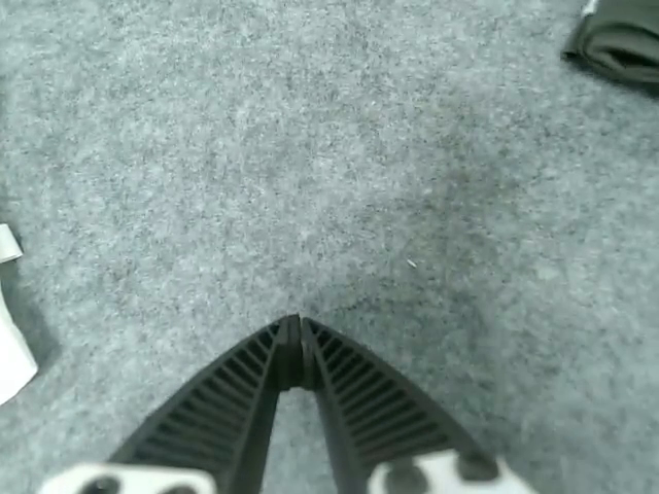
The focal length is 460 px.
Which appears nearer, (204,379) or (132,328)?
(204,379)

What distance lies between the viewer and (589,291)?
0.156 meters

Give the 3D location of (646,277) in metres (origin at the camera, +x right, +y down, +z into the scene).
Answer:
(0.106, 0.010, 0.156)

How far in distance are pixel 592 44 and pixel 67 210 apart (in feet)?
0.688

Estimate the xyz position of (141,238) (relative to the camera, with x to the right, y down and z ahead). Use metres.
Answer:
(-0.069, -0.003, 0.173)

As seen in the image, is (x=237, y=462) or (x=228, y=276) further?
(x=228, y=276)

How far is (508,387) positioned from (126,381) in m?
0.126

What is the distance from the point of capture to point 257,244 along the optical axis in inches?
6.66

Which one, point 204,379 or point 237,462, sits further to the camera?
point 204,379

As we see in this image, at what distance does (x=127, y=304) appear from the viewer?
16.6 cm

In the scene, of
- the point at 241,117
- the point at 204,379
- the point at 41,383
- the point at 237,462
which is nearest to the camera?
the point at 237,462

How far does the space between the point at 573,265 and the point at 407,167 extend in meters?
0.066

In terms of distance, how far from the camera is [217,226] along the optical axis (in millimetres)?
172

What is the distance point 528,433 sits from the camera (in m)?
0.144

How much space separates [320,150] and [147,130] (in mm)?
71

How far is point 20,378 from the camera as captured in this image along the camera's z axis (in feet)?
0.491

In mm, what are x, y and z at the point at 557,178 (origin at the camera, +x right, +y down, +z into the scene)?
(83, -25, 168)

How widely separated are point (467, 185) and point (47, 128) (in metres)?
0.169

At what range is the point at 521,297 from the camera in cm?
15.7

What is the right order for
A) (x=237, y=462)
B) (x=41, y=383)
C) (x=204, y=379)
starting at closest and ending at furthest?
(x=237, y=462), (x=204, y=379), (x=41, y=383)

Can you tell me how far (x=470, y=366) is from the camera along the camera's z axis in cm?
15.1

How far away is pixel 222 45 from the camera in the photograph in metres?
0.198

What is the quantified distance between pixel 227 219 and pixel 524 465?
128 mm
